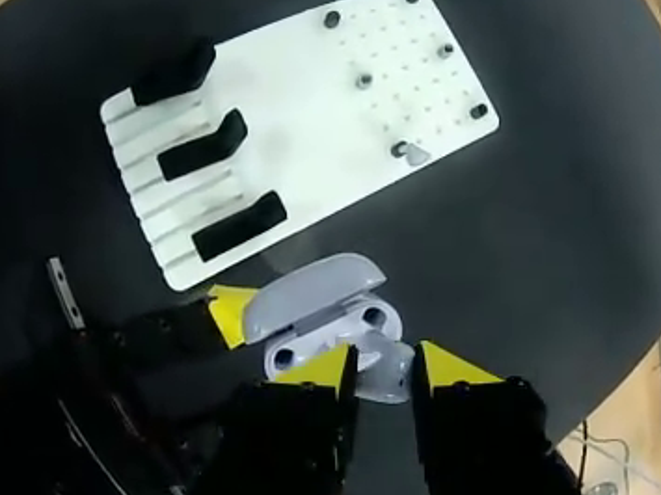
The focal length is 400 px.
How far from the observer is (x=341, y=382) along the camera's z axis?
9.3cm

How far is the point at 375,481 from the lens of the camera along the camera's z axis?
0.996 ft

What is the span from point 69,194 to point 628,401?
1716mm

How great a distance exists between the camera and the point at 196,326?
131 millimetres

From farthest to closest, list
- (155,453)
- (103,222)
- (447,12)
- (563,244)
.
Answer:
(563,244) → (447,12) → (103,222) → (155,453)

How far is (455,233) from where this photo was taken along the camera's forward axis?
307 mm

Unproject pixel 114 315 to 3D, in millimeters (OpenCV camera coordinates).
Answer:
(-169, 56, 270)

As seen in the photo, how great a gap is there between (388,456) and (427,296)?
14.7 centimetres

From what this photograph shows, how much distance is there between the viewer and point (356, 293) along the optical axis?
0.12 m

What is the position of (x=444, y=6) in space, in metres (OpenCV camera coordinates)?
(0.097, -0.220, 0.299)

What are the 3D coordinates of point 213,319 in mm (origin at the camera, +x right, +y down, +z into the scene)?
(-41, 25, 130)

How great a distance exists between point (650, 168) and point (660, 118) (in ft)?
0.26

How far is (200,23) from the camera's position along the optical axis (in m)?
0.27

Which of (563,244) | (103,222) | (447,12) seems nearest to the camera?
(103,222)

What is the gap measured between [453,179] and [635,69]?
0.32 meters

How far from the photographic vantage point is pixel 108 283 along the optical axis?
269 millimetres

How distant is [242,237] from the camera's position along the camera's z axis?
10.17 inches

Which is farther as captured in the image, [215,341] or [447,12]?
[447,12]

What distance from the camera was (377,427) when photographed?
0.995 feet

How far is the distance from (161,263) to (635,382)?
64.28 inches

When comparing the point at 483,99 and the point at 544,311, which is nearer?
the point at 483,99

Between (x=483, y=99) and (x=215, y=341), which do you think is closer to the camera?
(x=215, y=341)

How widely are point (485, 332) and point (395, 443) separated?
12.5 cm
